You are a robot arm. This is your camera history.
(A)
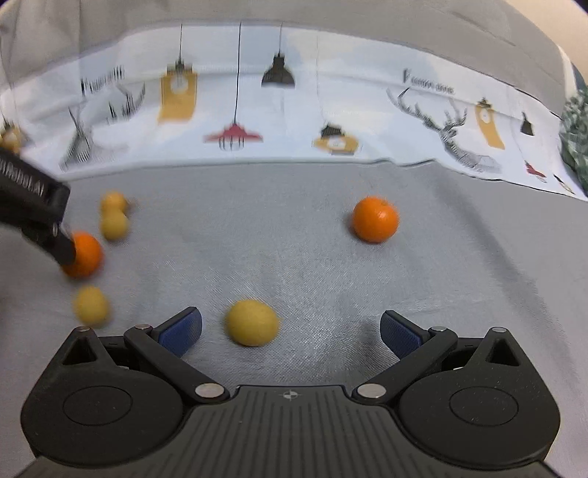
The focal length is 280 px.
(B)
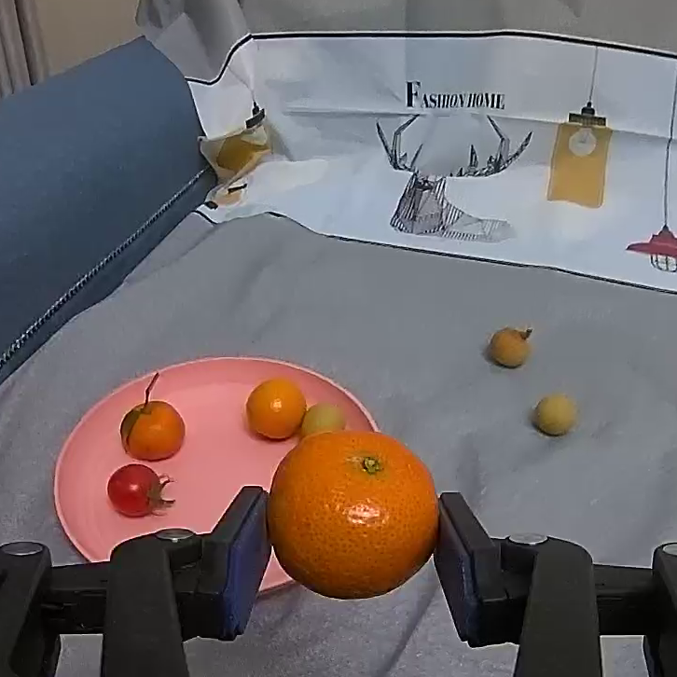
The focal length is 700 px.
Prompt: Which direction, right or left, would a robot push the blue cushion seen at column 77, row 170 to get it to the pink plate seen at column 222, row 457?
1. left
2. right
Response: 2.

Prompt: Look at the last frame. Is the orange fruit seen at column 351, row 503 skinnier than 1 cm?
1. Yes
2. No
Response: 2.

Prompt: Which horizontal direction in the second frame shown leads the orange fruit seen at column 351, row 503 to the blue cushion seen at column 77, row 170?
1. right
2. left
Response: 2.

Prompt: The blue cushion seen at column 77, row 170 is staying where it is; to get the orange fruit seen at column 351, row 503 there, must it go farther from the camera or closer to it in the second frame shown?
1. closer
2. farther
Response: 2.

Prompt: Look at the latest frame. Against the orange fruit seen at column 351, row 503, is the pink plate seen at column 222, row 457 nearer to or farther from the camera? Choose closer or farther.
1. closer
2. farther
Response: 2.

